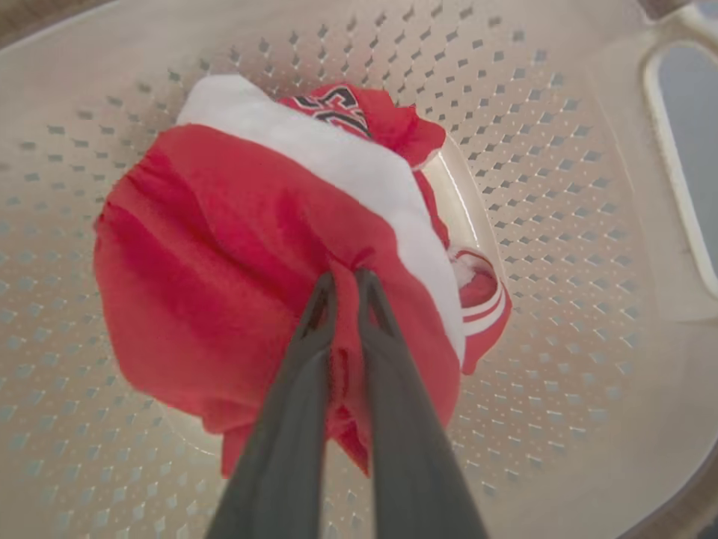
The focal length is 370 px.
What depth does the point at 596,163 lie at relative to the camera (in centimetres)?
18.1

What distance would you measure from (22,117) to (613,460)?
0.273 m

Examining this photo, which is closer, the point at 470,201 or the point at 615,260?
the point at 615,260

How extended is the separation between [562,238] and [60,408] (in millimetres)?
271

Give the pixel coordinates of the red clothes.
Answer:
(216, 285)

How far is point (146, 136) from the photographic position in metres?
0.172

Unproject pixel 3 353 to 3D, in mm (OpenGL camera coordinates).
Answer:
(-144, -34, -145)

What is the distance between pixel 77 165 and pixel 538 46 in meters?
0.220

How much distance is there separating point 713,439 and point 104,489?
0.255 meters

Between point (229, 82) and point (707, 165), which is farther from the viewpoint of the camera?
point (707, 165)

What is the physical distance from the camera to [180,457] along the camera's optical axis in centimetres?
21.8

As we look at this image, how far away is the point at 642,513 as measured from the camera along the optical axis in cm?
13.5

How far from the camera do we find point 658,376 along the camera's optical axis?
167mm

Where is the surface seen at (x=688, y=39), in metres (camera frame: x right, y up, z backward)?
(0.117, 0.082, -0.125)

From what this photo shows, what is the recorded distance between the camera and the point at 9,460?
0.133 m

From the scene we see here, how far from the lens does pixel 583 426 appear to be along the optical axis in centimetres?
18.0

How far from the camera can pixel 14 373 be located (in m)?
0.148

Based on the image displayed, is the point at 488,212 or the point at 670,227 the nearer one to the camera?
the point at 670,227
